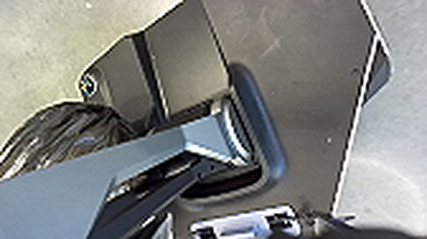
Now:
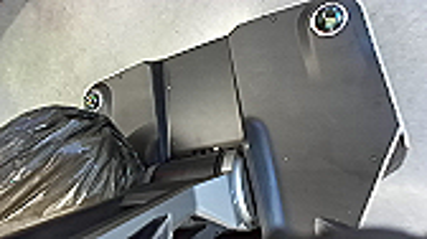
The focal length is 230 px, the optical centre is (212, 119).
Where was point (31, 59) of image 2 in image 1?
out of view
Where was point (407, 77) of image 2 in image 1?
[415, 74]
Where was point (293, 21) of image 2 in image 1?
out of view
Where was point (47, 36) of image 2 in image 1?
out of view
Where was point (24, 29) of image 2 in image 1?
out of view
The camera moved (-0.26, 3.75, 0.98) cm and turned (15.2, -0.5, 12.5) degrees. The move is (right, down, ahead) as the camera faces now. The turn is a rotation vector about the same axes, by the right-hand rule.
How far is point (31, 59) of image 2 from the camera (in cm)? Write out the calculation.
Same point in image 1: out of view, so can't triangulate
Depth by eye ≈ 112.7 cm
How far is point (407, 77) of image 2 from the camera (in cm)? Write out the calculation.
Same point in image 1: (415, 74)
Lens distortion: small
Corrected for the turn = (415, 74) rotated by (-15.2, 0.5, -12.5) degrees = (403, 93)
Shift in y = 93 - 77 = 16 px
Pixels from centre = 93 - 119 = -26 px
Depth = (focal length × move down - pixels from centre × move ahead) / shift = (230 × 3.75 - (-26) × 0.98) / 16 = (862.5 - (-25.48)) / 16 = 887.98 / 16 = 55.5 cm
